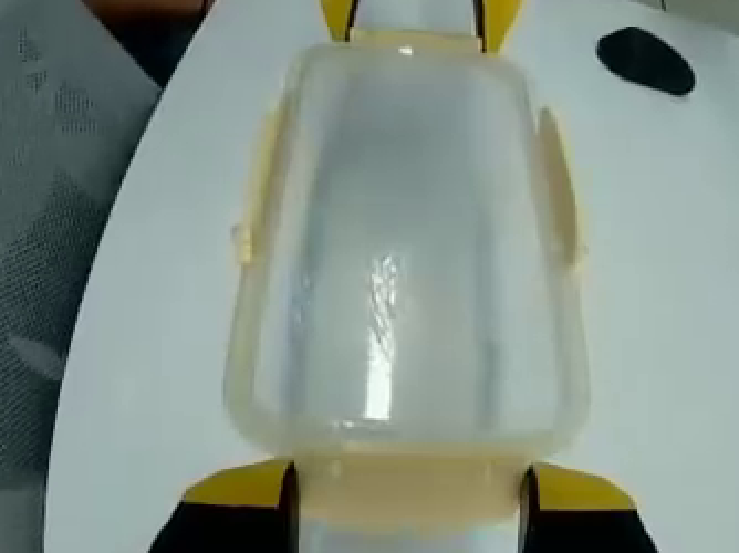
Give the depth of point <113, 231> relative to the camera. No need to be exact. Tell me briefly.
Point <113, 231> sits about 0.29m away.
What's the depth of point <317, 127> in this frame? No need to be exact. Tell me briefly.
I'd estimate 0.18m.
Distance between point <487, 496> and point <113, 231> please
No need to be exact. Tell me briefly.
About 0.28m.
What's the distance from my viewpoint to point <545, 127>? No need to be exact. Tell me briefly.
About 0.17m from the camera.
